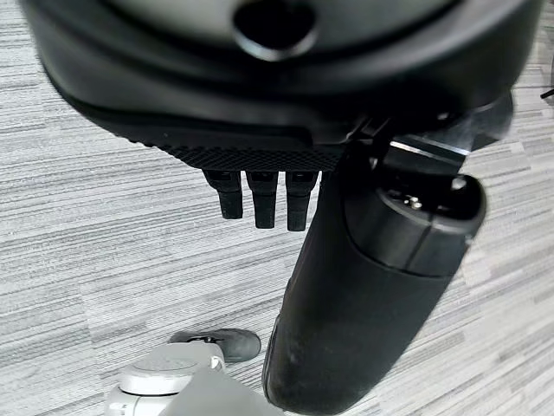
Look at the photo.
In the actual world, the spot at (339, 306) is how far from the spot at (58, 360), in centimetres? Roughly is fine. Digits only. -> 64
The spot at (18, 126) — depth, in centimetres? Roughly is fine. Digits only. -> 51
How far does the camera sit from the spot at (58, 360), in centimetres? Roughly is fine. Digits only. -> 48
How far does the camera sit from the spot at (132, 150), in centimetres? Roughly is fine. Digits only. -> 56
